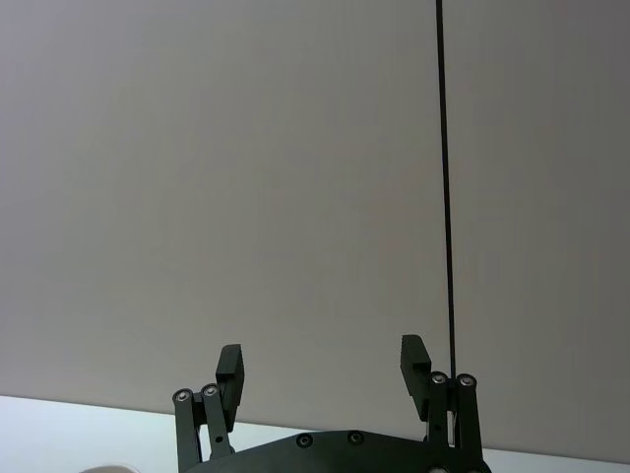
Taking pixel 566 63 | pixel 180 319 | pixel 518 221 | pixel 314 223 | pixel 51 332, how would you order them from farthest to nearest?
pixel 51 332
pixel 180 319
pixel 314 223
pixel 518 221
pixel 566 63

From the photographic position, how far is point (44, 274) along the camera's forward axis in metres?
0.48

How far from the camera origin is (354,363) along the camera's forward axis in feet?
1.25

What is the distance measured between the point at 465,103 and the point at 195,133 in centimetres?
22.9

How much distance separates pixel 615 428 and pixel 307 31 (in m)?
0.41

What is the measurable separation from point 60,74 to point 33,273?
0.25m

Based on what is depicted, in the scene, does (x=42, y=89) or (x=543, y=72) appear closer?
(x=543, y=72)

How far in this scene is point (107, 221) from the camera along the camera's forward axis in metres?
0.42

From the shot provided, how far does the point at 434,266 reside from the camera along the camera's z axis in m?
0.33

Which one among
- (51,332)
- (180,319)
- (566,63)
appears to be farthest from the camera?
(51,332)

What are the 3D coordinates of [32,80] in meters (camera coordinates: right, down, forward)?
(-0.285, -0.160, 0.393)

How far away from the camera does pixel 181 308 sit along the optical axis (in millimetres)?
426

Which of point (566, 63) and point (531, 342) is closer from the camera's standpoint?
point (566, 63)

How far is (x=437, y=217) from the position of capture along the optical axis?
0.31 m

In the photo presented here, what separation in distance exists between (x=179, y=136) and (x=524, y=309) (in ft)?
1.10

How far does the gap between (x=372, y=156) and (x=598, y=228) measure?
172 mm

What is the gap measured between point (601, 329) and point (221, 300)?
1.106 feet

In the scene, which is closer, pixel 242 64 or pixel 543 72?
pixel 543 72

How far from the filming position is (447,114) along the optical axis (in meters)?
0.28

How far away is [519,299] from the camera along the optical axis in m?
0.31

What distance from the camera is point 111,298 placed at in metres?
0.45

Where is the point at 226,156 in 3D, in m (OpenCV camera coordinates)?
(-0.076, -0.073, 0.349)

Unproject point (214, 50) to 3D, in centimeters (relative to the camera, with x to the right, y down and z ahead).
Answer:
(-8.2, -15.6, 32.2)
